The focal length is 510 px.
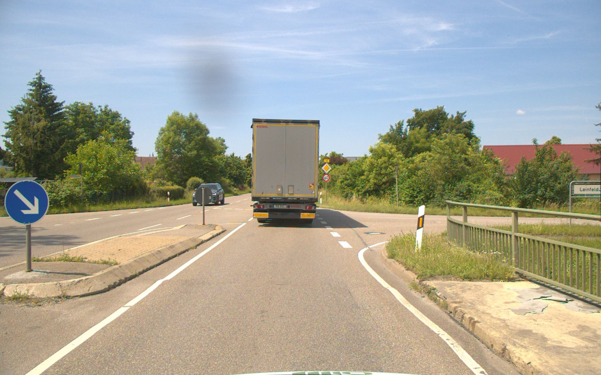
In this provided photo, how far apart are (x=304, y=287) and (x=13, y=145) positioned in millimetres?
66529

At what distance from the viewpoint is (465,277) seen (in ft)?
24.5

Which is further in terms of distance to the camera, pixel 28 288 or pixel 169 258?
pixel 169 258

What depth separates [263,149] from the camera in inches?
737

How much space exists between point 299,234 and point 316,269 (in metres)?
6.93

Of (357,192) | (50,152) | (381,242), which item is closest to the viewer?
(381,242)

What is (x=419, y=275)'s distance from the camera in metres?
7.87

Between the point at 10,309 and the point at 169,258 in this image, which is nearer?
the point at 10,309

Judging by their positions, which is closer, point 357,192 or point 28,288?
point 28,288

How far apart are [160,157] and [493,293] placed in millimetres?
65112

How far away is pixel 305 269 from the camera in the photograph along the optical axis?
9.40m

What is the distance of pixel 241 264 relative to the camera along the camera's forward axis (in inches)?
387

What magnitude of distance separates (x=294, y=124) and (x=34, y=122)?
176ft

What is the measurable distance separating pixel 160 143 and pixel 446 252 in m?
63.6

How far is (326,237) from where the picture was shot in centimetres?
1562

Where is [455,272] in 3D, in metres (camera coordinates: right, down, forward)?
(2.26, 1.27, 7.63)

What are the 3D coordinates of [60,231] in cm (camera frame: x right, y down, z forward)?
(-804, 147, 1658)

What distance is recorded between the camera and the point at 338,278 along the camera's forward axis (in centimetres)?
844

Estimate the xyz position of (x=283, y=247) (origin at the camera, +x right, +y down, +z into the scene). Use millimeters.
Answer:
(-565, 1535, 12961)

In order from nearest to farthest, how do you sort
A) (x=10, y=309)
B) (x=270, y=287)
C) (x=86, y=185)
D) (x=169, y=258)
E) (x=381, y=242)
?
1. (x=10, y=309)
2. (x=270, y=287)
3. (x=169, y=258)
4. (x=381, y=242)
5. (x=86, y=185)

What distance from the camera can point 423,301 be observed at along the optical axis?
6.71 meters

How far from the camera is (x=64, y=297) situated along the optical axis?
677cm

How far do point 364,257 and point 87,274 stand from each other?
585 centimetres
